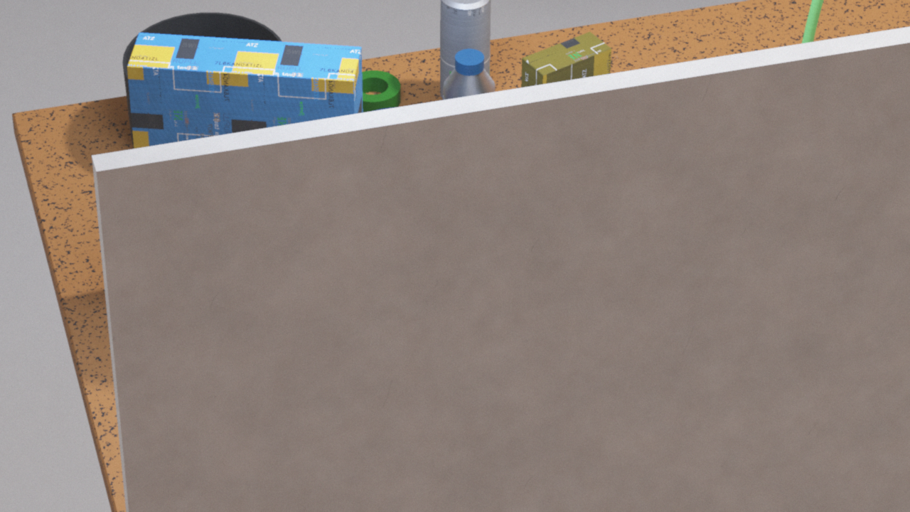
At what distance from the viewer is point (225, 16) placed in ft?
9.693

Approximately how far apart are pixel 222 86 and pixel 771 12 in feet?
2.733

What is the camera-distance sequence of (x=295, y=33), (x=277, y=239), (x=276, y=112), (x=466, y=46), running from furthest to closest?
(x=295, y=33) → (x=466, y=46) → (x=276, y=112) → (x=277, y=239)

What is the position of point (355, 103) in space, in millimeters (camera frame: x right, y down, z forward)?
(-91, -139, 2538)

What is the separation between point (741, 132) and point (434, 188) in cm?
24.6

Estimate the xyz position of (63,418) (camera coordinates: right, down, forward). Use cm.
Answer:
(-54.4, 22.6, 387.4)

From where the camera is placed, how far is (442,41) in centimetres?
294.4

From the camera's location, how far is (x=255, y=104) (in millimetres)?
2543

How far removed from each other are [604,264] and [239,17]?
2.818 ft

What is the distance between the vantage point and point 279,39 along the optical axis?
9.573 feet

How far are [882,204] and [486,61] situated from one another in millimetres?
791

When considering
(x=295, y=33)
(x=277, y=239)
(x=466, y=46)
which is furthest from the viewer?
(x=295, y=33)

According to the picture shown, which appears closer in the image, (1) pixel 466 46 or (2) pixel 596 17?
(1) pixel 466 46

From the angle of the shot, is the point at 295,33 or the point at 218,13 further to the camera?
the point at 295,33

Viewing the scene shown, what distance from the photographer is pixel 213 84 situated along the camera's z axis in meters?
2.533

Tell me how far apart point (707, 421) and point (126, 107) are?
0.900m

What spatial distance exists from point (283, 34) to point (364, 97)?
166.4 centimetres

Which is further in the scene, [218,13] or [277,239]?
[218,13]

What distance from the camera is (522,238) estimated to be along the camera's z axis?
216.8 centimetres

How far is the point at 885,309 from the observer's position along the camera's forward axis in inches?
91.53

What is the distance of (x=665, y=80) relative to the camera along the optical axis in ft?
6.925

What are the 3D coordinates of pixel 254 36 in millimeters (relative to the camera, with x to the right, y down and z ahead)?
(-212, -233, 2953)

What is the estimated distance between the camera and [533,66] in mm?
2766
